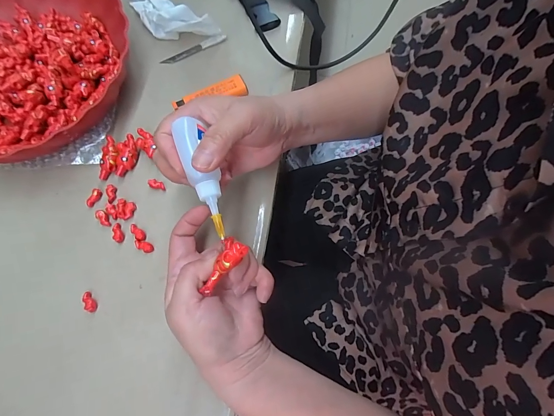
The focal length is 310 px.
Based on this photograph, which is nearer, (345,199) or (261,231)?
(261,231)

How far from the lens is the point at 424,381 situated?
0.699ft

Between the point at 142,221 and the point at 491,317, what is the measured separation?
28.8 cm

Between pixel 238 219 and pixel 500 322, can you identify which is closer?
pixel 500 322

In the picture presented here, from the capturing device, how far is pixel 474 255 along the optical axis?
19.2 centimetres

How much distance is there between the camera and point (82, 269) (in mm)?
291

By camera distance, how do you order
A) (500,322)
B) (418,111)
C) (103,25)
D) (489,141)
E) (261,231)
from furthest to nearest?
(103,25) → (261,231) → (418,111) → (489,141) → (500,322)

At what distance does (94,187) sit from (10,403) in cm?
19.4

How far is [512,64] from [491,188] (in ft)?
0.264

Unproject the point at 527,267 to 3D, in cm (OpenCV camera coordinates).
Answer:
(13.1, 3.1, 16.3)

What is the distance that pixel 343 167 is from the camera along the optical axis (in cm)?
44.8

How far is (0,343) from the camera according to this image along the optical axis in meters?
0.270

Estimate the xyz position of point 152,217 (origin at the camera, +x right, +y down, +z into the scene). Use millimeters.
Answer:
(-122, 9, 306)

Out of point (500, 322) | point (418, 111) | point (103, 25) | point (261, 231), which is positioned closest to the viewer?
point (500, 322)

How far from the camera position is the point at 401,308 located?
0.238 meters

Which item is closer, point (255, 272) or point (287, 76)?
point (255, 272)

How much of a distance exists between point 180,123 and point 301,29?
252 mm

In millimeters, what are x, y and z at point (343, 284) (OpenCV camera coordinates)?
(81, 94, 382)

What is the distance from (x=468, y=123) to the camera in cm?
21.4

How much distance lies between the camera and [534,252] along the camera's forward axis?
15.8cm

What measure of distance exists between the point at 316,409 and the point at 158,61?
39.5 centimetres

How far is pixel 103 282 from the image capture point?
28.7cm

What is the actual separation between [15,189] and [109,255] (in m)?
0.133
